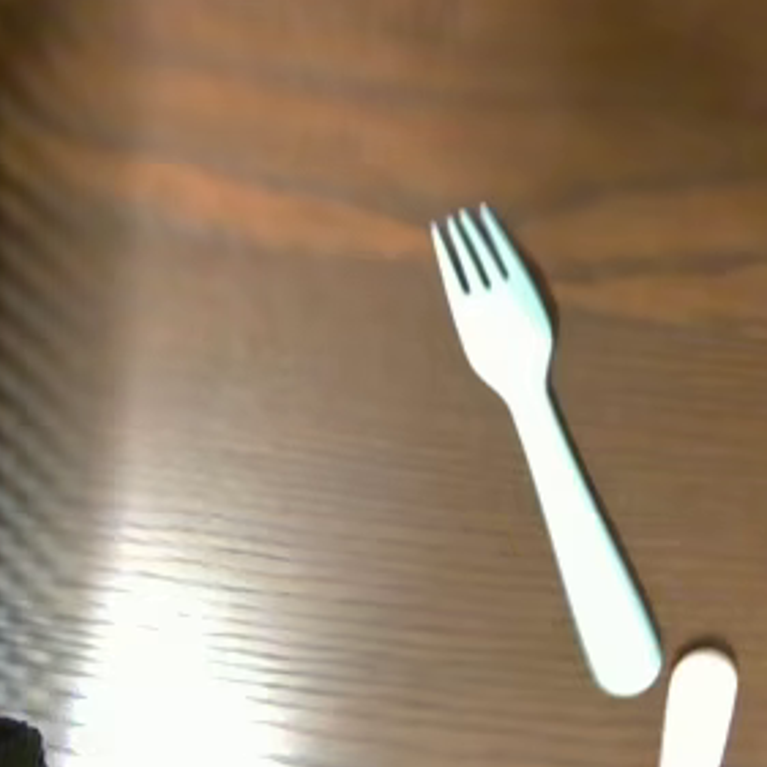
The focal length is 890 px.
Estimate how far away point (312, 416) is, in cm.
27.0
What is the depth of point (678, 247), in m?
0.269
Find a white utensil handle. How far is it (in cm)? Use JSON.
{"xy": [618, 640], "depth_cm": 28.9}
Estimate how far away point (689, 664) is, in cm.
29.2
